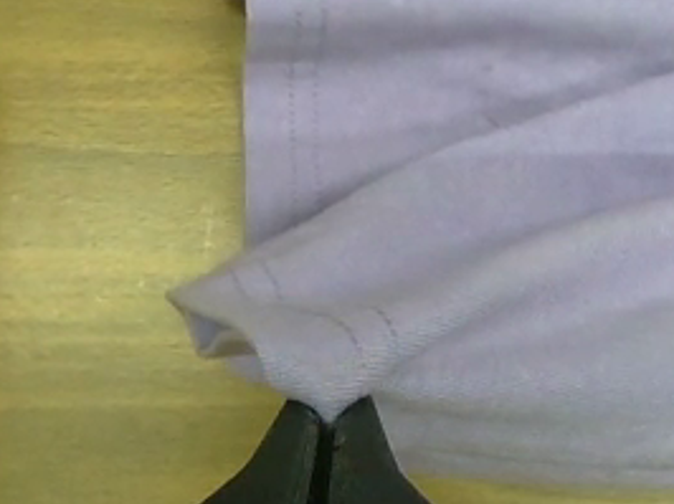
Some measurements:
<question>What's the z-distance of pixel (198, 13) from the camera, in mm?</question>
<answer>Close to 270 mm.</answer>
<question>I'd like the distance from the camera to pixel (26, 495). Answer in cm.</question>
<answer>The camera is 25.7 cm from pixel (26, 495).</answer>
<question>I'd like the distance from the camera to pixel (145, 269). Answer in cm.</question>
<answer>It's 26.4 cm away.</answer>
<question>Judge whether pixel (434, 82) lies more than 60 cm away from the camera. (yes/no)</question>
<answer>no</answer>
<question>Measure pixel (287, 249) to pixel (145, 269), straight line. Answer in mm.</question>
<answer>That's roughly 44 mm.</answer>
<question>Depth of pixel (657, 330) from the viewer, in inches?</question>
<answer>Around 9.1 in.</answer>
